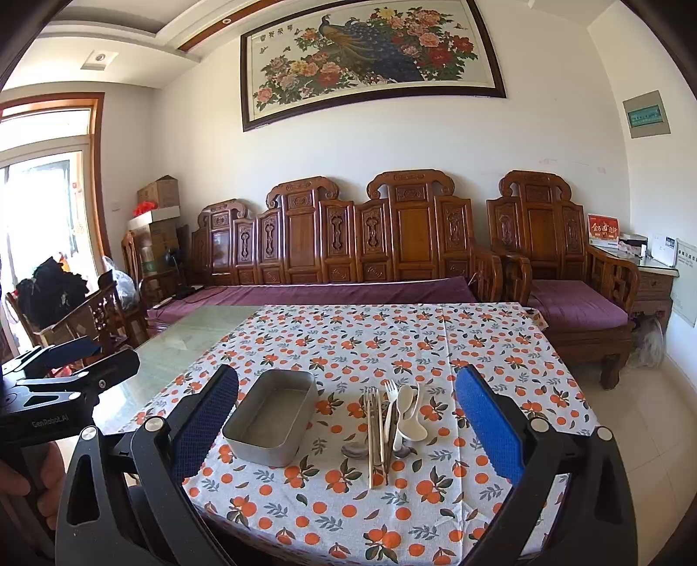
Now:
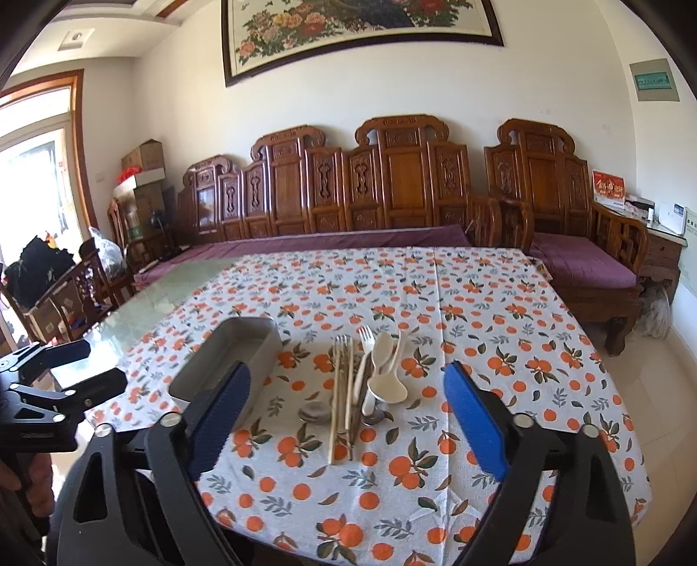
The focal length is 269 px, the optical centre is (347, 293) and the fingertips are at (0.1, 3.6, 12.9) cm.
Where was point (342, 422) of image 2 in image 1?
[377, 457]
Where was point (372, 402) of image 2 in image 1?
[400, 440]
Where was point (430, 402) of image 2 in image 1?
[445, 439]
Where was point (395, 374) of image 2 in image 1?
[416, 419]
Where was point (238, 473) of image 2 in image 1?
[293, 500]
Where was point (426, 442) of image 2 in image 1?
[443, 469]
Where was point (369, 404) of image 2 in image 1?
[397, 442]
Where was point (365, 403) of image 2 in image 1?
[395, 442]
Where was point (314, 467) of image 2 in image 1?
[357, 492]
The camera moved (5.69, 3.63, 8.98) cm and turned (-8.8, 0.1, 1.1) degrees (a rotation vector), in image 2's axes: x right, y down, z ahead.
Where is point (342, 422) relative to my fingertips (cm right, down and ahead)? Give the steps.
Match in image 1: (377, 457)
Lens distortion: too large to triangulate
Depth by eye ≈ 31.0 cm
Right of the camera ≈ -0.6 cm
Down from the camera ≈ 16.2 cm
Offset = (right, down, depth) - fingertips = (-0.6, 16.2, 31.0) - (0.1, 3.6, 12.9) = (-0.7, 12.6, 18.1) cm
Between the fingers? no
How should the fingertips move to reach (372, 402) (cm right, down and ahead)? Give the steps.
Match in image 1: (400, 440)
Lens distortion: too large to triangulate
Depth by eye ≈ 32.2 cm
Right of the camera ≈ 3.3 cm
Down from the camera ≈ 13.8 cm
Offset = (right, down, depth) - fingertips = (3.3, 13.8, 32.2) - (0.1, 3.6, 12.9) = (3.2, 10.2, 19.3) cm
Between the fingers? no
